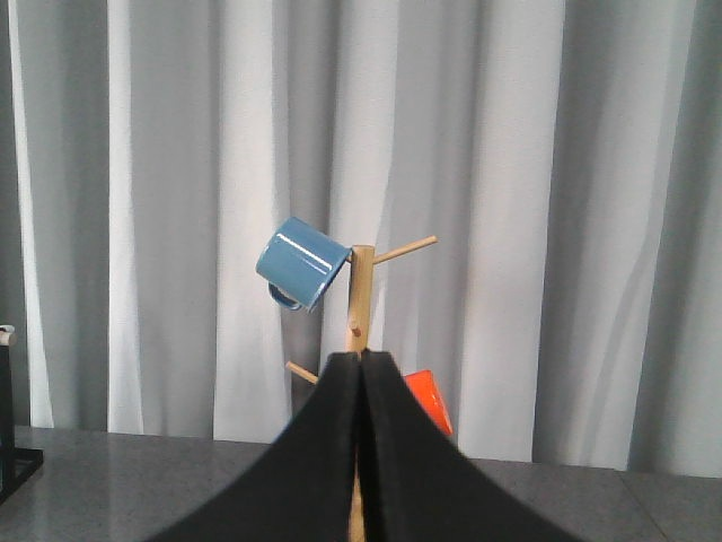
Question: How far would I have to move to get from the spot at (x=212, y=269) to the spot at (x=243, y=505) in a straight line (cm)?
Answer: 67.5

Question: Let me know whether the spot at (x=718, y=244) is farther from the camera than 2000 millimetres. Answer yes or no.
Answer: No

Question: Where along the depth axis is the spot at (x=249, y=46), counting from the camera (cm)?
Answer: 62.4

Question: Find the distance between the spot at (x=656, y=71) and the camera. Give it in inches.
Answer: 23.8

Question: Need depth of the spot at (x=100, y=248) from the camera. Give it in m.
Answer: 0.710

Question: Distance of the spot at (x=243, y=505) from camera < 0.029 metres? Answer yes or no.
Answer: No

